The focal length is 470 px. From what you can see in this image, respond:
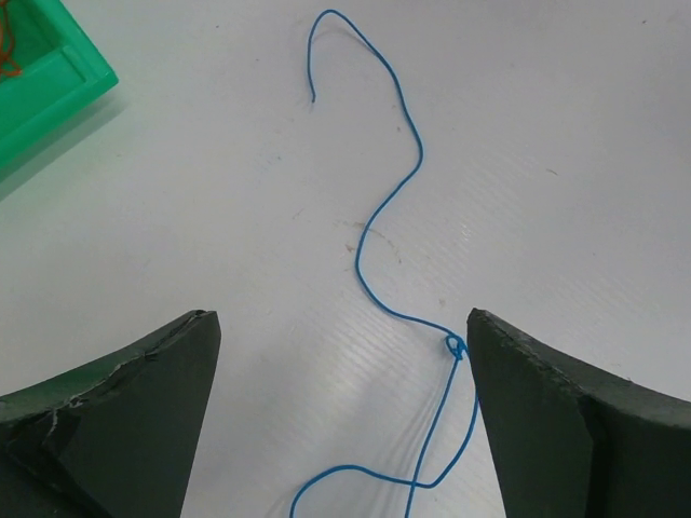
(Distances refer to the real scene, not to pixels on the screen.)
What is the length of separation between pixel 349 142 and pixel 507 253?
0.385ft

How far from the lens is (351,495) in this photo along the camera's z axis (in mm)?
234

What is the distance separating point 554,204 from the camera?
29.2cm

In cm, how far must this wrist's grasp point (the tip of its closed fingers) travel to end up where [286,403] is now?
11.4

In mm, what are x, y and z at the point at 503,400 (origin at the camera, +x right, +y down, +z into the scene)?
(39, 35, 116)

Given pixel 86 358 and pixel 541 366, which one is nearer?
pixel 541 366

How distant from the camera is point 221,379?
0.802ft

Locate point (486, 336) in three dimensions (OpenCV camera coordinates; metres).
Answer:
(0.039, 0.022, 0.130)

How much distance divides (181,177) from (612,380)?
0.247 meters

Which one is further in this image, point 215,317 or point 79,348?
point 79,348

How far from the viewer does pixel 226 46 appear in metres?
0.303

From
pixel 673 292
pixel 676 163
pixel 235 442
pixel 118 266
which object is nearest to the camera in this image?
pixel 235 442

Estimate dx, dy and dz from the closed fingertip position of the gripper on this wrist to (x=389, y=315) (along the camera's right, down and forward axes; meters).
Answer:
(0.026, 0.012, 0.113)

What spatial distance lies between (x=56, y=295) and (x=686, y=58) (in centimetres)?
44.1

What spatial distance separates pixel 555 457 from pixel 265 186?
22.5 centimetres

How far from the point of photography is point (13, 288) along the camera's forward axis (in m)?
0.248

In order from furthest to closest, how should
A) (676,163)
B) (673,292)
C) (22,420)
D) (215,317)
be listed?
(676,163)
(673,292)
(215,317)
(22,420)

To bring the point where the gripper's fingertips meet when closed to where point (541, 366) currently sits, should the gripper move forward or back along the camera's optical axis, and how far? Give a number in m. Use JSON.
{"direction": "back", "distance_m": 0.054}

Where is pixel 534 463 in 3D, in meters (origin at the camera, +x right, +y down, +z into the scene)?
(0.040, 0.043, 0.097)

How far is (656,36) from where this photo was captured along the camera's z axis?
0.339 m

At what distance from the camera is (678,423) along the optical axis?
0.060 metres

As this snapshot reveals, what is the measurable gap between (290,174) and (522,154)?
0.485 ft

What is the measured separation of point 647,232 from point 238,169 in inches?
10.09

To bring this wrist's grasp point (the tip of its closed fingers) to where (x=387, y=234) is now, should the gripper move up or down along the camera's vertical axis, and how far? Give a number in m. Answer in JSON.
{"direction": "up", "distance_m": 0.034}

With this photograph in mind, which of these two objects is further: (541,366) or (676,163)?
(676,163)

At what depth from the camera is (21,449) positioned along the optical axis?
61mm

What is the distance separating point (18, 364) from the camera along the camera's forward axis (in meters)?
0.237
